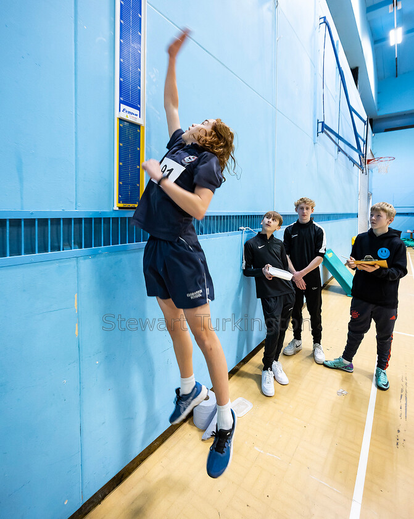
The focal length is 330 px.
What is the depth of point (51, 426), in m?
1.45
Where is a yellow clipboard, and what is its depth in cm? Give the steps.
Position in the image: (372, 262)
Opposite edges: (353, 262), (387, 264)
Apparent size = √((387 - 353)² + (264 - 262)²) = 34 px
Real size ≈ 26.3 cm
Distance from the camera = focal length · real size / apparent size = 330 · 26.3 / 34 = 255.3 cm
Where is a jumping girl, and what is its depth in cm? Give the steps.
Position in the image: (186, 256)
Opposite edges: (173, 42), (210, 475)
Apparent size = √((210 - 173)² + (475 - 42)²) = 435 px
Real size ≈ 200.5 cm
Distance from the camera = focal length · real size / apparent size = 330 · 200.5 / 435 = 152.1 cm
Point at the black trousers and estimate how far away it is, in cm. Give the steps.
Position in the image: (276, 325)
Opposite edges: (268, 369), (281, 295)
Apparent size = √((281 - 268)² + (369 - 295)²) = 75 px
Real size ≈ 63.9 cm
Distance from the camera = focal length · real size / apparent size = 330 · 63.9 / 75 = 281.2 cm
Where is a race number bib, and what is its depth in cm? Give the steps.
Position in the image: (170, 169)
Opposite edges: (151, 178), (185, 168)
Apparent size = √((185 - 151)² + (178 - 168)²) = 35 px
Real size ≈ 15.4 cm
Distance from the camera = focal length · real size / apparent size = 330 · 15.4 / 35 = 145.2 cm
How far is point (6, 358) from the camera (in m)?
1.30
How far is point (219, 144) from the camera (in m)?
1.49
